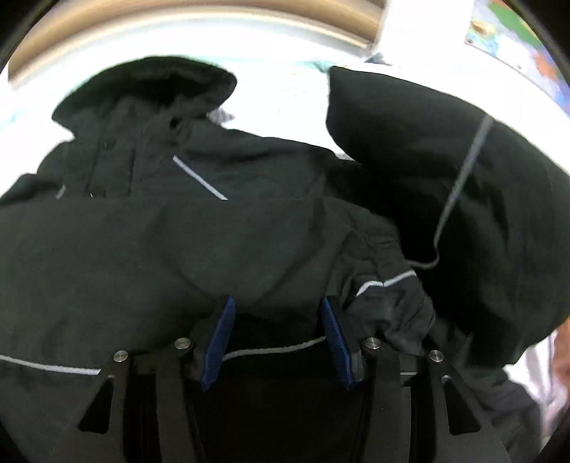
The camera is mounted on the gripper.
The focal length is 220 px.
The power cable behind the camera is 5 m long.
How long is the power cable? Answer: 5 m
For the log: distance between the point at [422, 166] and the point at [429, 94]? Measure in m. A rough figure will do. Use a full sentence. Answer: Measured in 3D, the distance from the point at [422, 166] to the point at [429, 94] is 0.05 metres.
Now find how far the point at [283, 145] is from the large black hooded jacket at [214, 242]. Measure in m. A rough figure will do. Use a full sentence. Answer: Going straight from the large black hooded jacket at [214, 242] to the point at [283, 145] covers 0.12 metres.
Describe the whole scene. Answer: A black jacket with a raised collar and thin grey piping is spread over a light surface, with one sleeve bent up on the right. Two dark gripper fingers with blue inner edges reach in from the bottom. A curved tan edge runs across the top, and a patch of colorful print shows in the top right corner.
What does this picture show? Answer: It shows a black jacket with grey piping laid out on a pale surface, with a gripper's two fingers in front of it.
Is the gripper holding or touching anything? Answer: The fingers are open and over the black jacket, but it isn't clear whether they touch it.
